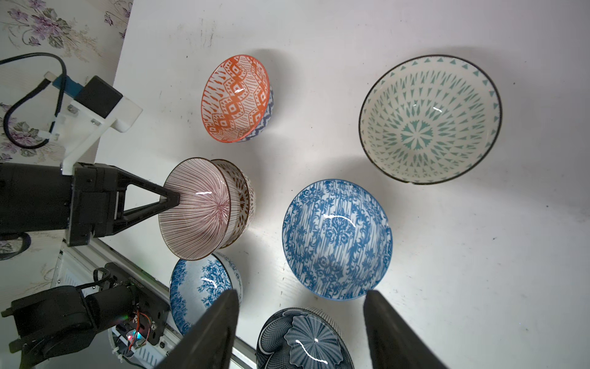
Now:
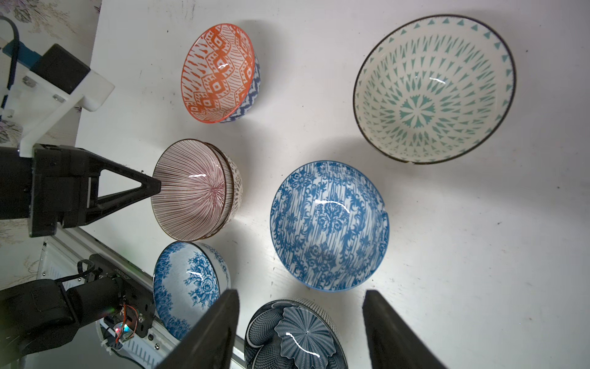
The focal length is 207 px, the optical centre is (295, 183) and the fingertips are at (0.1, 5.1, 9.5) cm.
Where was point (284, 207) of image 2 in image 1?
[295, 220]
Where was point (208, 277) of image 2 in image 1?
[220, 284]
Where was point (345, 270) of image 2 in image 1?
[352, 280]
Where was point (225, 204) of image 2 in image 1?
[229, 222]
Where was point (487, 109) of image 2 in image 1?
[478, 136]
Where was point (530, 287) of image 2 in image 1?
[525, 298]
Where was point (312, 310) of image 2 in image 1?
[321, 318]
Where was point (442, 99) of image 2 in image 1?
[439, 125]
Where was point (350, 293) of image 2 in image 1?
[357, 302]
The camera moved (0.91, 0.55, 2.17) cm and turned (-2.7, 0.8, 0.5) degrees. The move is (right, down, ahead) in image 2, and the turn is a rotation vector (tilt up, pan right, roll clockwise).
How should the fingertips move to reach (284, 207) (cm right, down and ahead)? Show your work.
In image 1: (295, 220)
Lens distortion: small
With the camera's turn undone = (295, 220) rotated by (2.7, -0.8, -0.5) degrees = (292, 210)
Parallax in x = 292 − 284 = 8 px, too small to triangulate
Depth by eye ≈ 23.2 cm
Right of the camera ≈ -1.3 cm
Down from the camera ≈ 2.5 cm
Offset = (right, down, depth) − fingertips = (-1.3, 2.5, 23.2) − (0.1, 5.1, 9.5) = (-1.4, -2.6, 13.7) cm
Would the fingertips close on that exact spot? no
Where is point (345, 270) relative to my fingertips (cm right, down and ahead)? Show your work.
In image 1: (352, 280)
Lens distortion: small
With the camera's turn undone = (352, 280) rotated by (2.7, -0.8, -0.5) degrees = (349, 268)
Parallax in x = 349 − 345 = 4 px, too small to triangulate
Depth by eye ≈ 21.0 cm
Right of the camera ≈ 5.0 cm
Down from the camera ≈ 8.2 cm
Offset = (right, down, depth) − fingertips = (5.0, 8.2, 21.0) − (0.1, 5.1, 9.5) = (4.9, 3.1, 11.5) cm
Would the fingertips close on that exact spot? no
